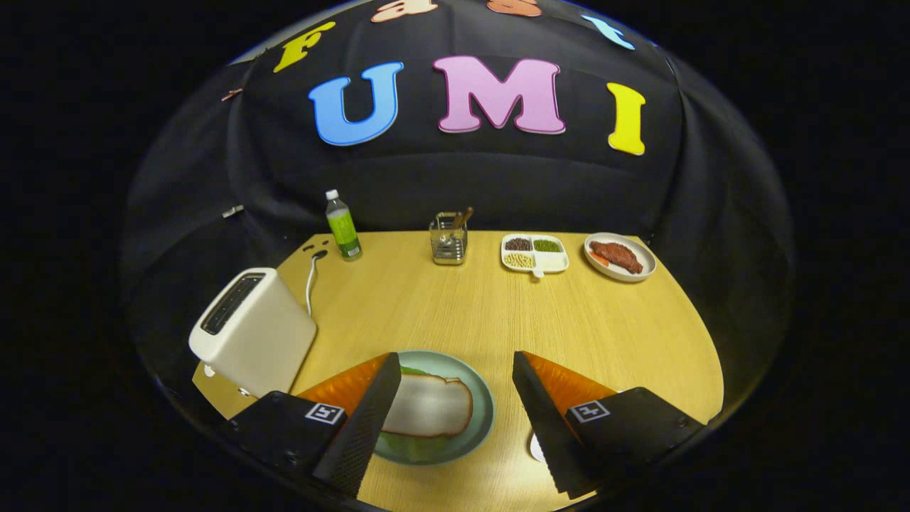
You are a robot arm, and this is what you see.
Give your best guess for how wide the metal utensil holder is.
[a] 13.0 cm [b] 8.2 cm
Answer: b
Estimate how far from the lens the metal utensil holder is.
[a] 50.9 cm [b] 32.0 cm [c] 81.0 cm
Answer: a
How far away from the viewer does the green-labelled bottle sit?
[a] 79.7 cm [b] 53.6 cm
Answer: b
What's the depth of the pale green plate in this frame?
[a] 48.6 cm [b] 24.9 cm
Answer: b
